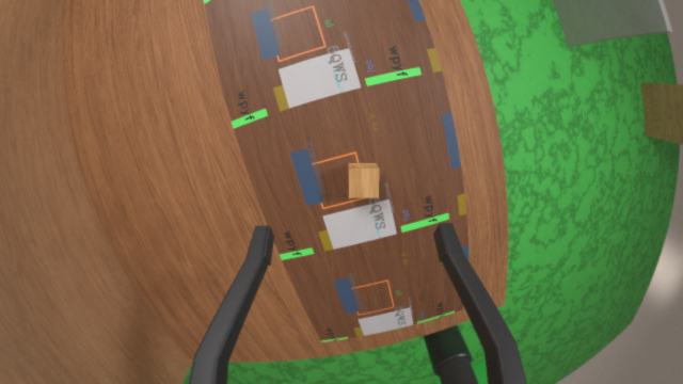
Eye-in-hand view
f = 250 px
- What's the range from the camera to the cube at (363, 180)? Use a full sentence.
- In camera coordinates, the cube at (363, 180) has a depth of 279 millimeters.
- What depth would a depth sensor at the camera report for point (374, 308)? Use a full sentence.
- In this image, the depth of point (374, 308) is roughly 376 millimeters.
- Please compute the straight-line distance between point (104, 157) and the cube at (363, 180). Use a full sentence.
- Going straight from point (104, 157) to the cube at (363, 180) covers 467 millimeters.
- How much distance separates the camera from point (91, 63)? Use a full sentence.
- Relative to the camera, point (91, 63) sits at a depth of 255 millimeters.
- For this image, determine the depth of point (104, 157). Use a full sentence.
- The depth of point (104, 157) is 309 millimeters.
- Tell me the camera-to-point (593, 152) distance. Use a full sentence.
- The distance between the lens and point (593, 152) is 1117 millimeters.
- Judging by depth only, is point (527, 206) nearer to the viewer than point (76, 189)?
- Nope.
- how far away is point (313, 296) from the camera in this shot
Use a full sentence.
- The range from the camera to point (313, 296) is 370 millimeters.
